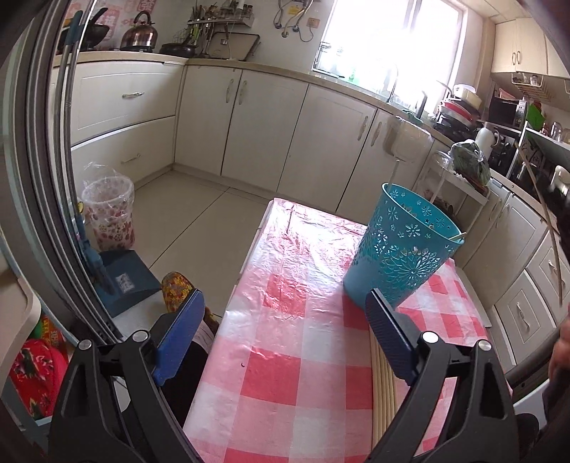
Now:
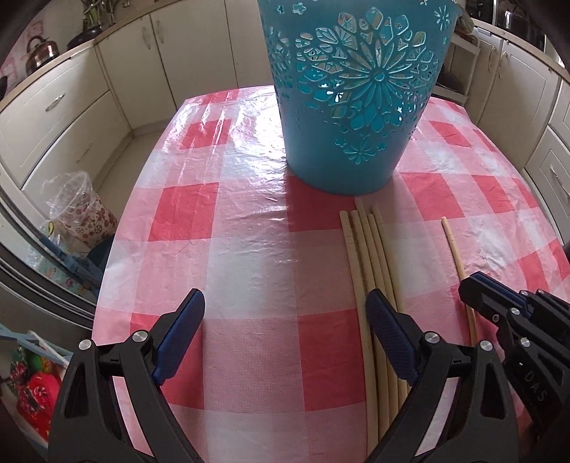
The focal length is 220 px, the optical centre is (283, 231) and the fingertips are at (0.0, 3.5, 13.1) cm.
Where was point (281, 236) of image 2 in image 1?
[340, 327]
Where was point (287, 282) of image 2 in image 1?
[342, 350]
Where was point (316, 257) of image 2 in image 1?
[355, 341]
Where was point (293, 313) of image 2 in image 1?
[344, 364]
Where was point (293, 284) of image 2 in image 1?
[344, 351]
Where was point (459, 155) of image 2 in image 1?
[437, 300]
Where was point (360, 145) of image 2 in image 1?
[391, 294]
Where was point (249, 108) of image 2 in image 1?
[322, 234]
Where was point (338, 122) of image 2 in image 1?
[387, 283]
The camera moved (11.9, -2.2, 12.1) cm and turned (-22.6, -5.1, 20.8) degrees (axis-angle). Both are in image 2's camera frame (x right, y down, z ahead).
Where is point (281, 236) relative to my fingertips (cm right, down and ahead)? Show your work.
In image 1: (340, 327)
Lens distortion: too large to triangulate
Estimated depth ≈ 14.9 cm
Right of the camera = (x − centre x) × depth / focal length = (281 − 283) × 14.9 / 220 = -0.1 cm
Down from the camera = (y − centre y) × depth / focal length = (236 − 231) × 14.9 / 220 = 0.3 cm
From the fingertips = (right, down, depth) − fingertips = (-0.1, 0.3, 14.9) − (0.0, 3.5, 13.1) = (-0.1, -3.2, 1.8) cm
Is that point where the fingertips would close? no
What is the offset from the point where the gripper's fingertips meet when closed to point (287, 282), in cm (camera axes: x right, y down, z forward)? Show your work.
In image 1: (342, 350)
Lens distortion: too large to triangulate
Estimated depth ≈ 13.1 cm
Right of the camera = (x − centre x) × depth / focal length = (287 − 283) × 13.1 / 220 = 0.2 cm
Down from the camera = (y − centre y) × depth / focal length = (282 − 231) × 13.1 / 220 = 3.0 cm
From the fingertips = (right, down, depth) − fingertips = (0.2, 3.0, 13.1) − (0.0, 3.5, 13.1) = (0.2, -0.5, 0.0) cm
Is that point where the fingertips would close? yes
